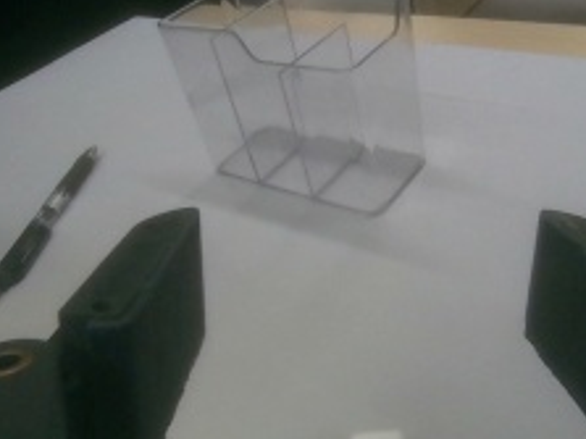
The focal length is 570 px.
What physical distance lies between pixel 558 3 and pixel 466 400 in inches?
87.58

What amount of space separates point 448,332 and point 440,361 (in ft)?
0.048

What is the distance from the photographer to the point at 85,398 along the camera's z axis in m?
0.070

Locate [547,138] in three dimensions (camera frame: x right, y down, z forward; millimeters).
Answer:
(148, -47, 324)

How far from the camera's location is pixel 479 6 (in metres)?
2.165

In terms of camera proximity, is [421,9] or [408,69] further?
[421,9]

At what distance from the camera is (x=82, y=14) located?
54.75 inches

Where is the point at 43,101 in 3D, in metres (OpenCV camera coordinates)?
(-0.233, -0.111, 0.540)

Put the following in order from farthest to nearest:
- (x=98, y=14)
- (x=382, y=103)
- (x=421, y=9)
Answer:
(x=421, y=9) → (x=98, y=14) → (x=382, y=103)

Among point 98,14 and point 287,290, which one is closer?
point 287,290

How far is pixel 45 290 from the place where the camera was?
1.057 ft

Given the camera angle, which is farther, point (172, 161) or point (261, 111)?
point (172, 161)

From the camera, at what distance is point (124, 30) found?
0.657 metres

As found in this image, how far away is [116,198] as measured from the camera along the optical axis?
14.93 inches

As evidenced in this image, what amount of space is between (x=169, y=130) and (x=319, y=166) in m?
0.175

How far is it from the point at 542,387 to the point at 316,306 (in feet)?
0.335

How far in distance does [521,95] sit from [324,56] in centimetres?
14.4

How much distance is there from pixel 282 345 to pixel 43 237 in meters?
0.187

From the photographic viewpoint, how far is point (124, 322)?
6.8 centimetres

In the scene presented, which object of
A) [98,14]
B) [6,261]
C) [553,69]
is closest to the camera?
[6,261]

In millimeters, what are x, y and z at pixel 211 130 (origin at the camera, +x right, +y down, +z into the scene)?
(-49, -54, 347)

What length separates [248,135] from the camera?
12.86 inches

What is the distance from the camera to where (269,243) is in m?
0.310
